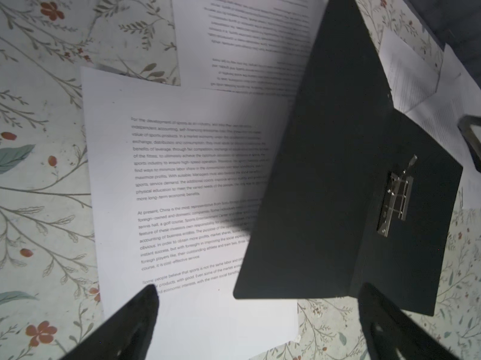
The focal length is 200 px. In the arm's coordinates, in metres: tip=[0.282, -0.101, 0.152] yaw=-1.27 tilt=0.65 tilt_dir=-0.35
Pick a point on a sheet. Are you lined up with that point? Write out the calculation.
Sheet: at (182, 146)
Going straight down, the gripper lands at: (201, 235)
Gap right in the picture ≈ -0.022 m
Gap up in the picture ≈ 0.088 m
Picture right, in the arm's axes = (cos(yaw), sin(yaw)) = (cos(-1.27), sin(-1.27)) = (0.296, -0.955)
Picture up, in the arm's axes = (-sin(yaw), cos(yaw)) = (0.955, 0.296)
Move = gap right × picture right + gap up × picture up = -0.022 × (0.296, -0.955) + 0.088 × (0.955, 0.296) = (0.078, 0.047) m
Goal = tip + move = (0.282, -0.101) + (0.078, 0.047) = (0.360, -0.054) m
Distance to move = √(0.078² + 0.047²) = 0.091 m
Lined up (within 0.02 m)? 0.091 ≥ 0.02, so no
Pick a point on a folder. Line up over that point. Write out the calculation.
Folder: at (338, 188)
Going straight down, the gripper lands at: (201, 235)
Gap right in the picture ≈ 0.160 m
Gap up in the picture ≈ 0.048 m
Picture right, in the arm's axes = (cos(yaw), sin(yaw)) = (cos(-1.27), sin(-1.27)) = (0.296, -0.955)
Picture up, in the arm's axes = (-sin(yaw), cos(yaw)) = (0.955, 0.296)
Move = gap right × picture right + gap up × picture up = 0.160 × (0.296, -0.955) + 0.048 × (0.955, 0.296) = (0.093, -0.139) m
Goal = tip + move = (0.282, -0.101) + (0.093, -0.139) = (0.375, -0.240) m
Distance to move = √(0.093² + (-0.139)²) = 0.167 m
Lined up already (within 0.02 m)? 0.167 ≥ 0.02, so no
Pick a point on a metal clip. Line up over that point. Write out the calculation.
Metal clip: at (399, 190)
Going straight down, the gripper lands at: (201, 235)
Gap right in the picture ≈ 0.318 m
Gap up in the picture ≈ 0.044 m
Picture right, in the arm's axes = (cos(yaw), sin(yaw)) = (cos(-1.27), sin(-1.27)) = (0.296, -0.955)
Picture up, in the arm's axes = (-sin(yaw), cos(yaw)) = (0.955, 0.296)
Move = gap right × picture right + gap up × picture up = 0.318 × (0.296, -0.955) + 0.044 × (0.955, 0.296) = (0.136, -0.291) m
Goal = tip + move = (0.282, -0.101) + (0.136, -0.291) = (0.418, -0.392) m
Distance to move = √(0.136² + (-0.291)²) = 0.321 m
Lined up already (within 0.02 m)? 0.321 ≥ 0.02, so no
